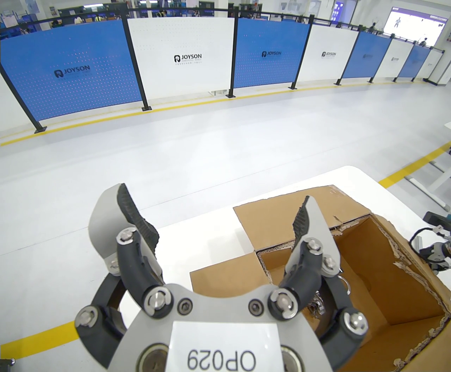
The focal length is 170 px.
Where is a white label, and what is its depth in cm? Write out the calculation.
Position in the image: (218, 349)
Edge pixels: (168, 346), (280, 346)
Apparent size = 280 - 168 = 112 px
Physical size ≈ 4.2 cm
Distance from the camera = focal length * physical size / apparent size = 170 * 4.2 / 112 = 6.4 cm
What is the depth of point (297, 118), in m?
2.439
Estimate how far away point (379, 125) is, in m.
2.453
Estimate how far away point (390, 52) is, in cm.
345.7
